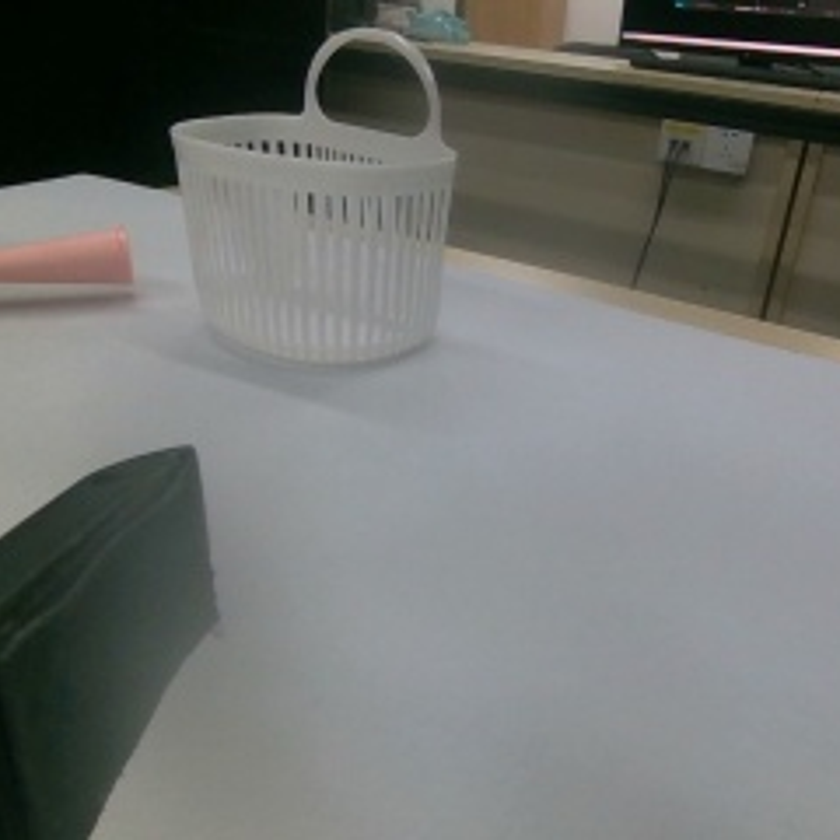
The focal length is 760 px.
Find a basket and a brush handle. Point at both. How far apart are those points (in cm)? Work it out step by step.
Basket: pixel (313, 239), depth ≈ 31.9 cm
Brush handle: pixel (15, 264), depth ≈ 37.5 cm
Offset in the image plane ≈ 16.3 cm
Depth offset = 37.5 - 31.9 = 5.6 cm
Total distance = √(offset in the image plane² + depth offset²) = √(16.3² + 5.6²) = 17.2 cm
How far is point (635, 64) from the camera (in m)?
1.56
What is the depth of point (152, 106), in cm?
110.3
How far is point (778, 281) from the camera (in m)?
1.49
